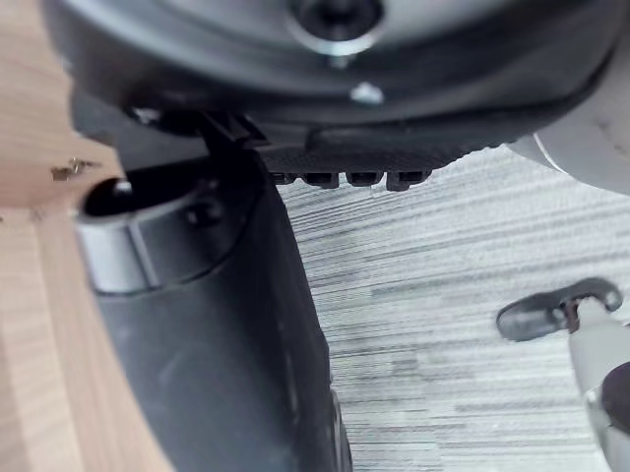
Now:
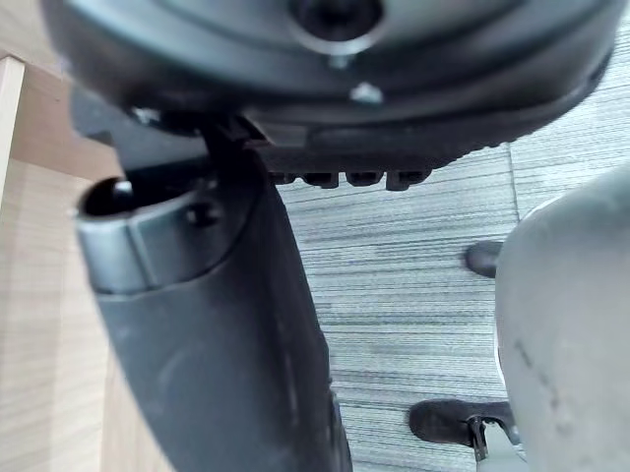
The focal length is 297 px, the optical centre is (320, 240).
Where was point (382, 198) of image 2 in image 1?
hidden
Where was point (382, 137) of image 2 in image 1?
on the gripper
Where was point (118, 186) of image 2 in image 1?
on the gripper
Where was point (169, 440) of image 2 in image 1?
on the gripper
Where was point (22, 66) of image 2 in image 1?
out of view
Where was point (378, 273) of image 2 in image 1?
hidden
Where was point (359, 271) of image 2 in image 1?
hidden
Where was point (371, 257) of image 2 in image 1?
hidden
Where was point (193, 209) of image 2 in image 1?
on the gripper
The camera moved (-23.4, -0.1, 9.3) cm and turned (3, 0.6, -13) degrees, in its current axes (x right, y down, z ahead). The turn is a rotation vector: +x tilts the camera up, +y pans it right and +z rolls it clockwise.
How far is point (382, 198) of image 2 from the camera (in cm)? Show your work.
Match in image 1: hidden, so can't triangulate
Depth by eye ≈ 61.7 cm
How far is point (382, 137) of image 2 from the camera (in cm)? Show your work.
Match in image 1: it moves with the camera, so can't triangulate
Depth by eye ≈ 6.2 cm
